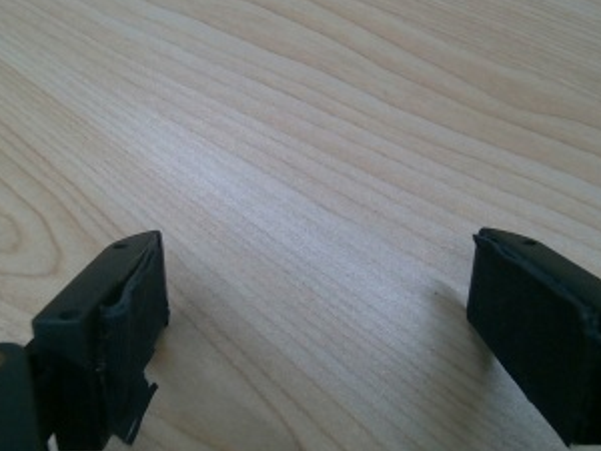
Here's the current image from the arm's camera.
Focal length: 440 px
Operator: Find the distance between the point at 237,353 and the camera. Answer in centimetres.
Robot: about 10.0 centimetres
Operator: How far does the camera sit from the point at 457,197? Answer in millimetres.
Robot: about 124 millimetres
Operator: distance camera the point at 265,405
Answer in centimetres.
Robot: about 9.5 centimetres
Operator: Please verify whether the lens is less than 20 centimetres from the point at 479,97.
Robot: yes
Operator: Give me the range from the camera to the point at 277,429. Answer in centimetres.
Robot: about 9.3 centimetres
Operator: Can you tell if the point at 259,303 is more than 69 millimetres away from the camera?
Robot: yes
